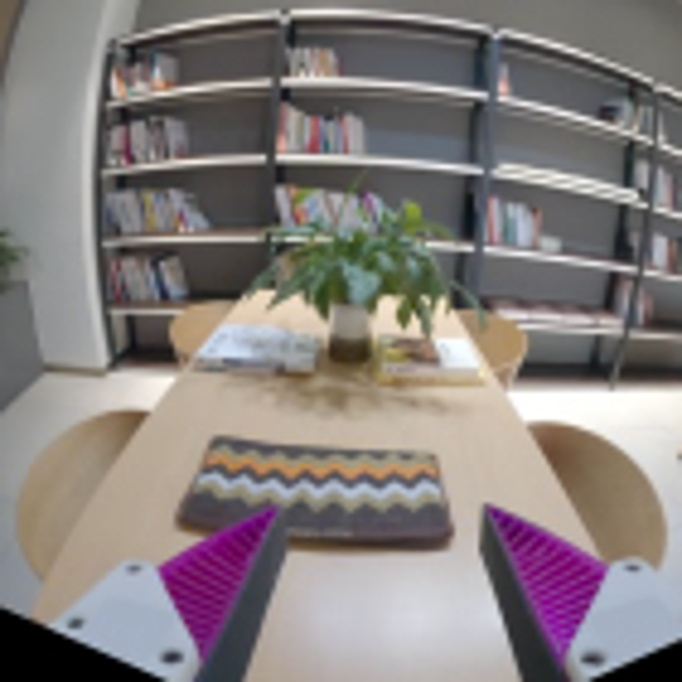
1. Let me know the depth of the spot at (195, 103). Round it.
Around 2.1 meters.
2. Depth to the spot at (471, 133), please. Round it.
Around 2.1 meters.
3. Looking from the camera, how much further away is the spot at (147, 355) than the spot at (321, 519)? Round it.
Around 2.2 meters.
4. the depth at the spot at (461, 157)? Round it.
Around 2.2 meters.
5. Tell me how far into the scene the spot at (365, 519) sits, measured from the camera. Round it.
Around 0.5 meters.
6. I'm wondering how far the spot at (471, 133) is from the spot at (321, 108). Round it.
Around 0.8 meters.
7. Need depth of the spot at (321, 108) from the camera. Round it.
Around 2.1 meters.
